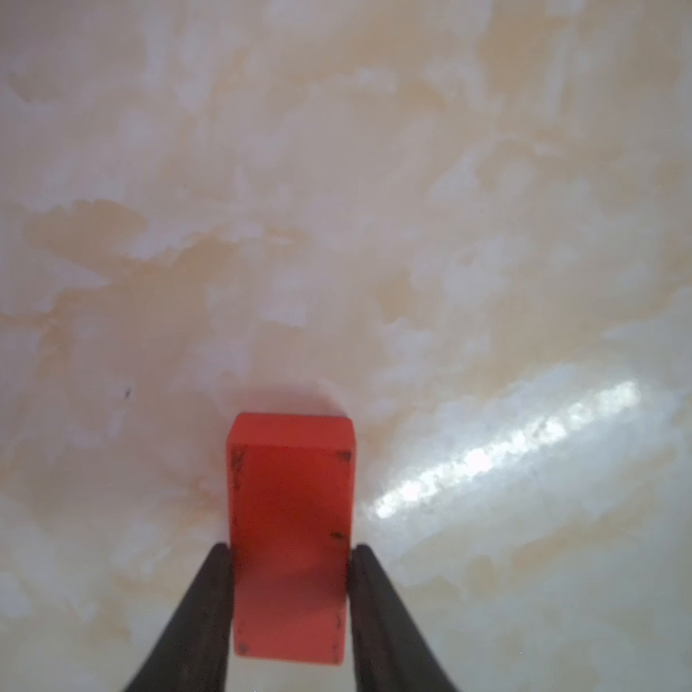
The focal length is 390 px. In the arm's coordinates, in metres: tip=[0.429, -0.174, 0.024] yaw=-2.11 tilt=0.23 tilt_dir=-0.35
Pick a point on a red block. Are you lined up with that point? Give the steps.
Red block: pixel (289, 526)
Where the gripper would land: (292, 562)
Gap right in the image ≈ -0.001 m
Gap up in the image ≈ 0.013 m
Image right, in the arm's axes = (cos(yaw), sin(yaw)) = (cos(-2.11), sin(-2.11)) = (-0.513, -0.858)
Image up, in the arm's axes = (-sin(yaw), cos(yaw)) = (0.858, -0.513)
Move = gap right × image right + gap up × image up = -0.001 × (-0.513, -0.858) + 0.013 × (0.858, -0.513) = (0.012, -0.006) m
Target = tip + move = (0.429, -0.174) + (0.012, -0.006) = (0.441, -0.180) m
Distance to move = √(0.012² + (-0.006)²) = 0.013 m
Lined up (within 0.02 m)? 0.013 < 0.02, so yes
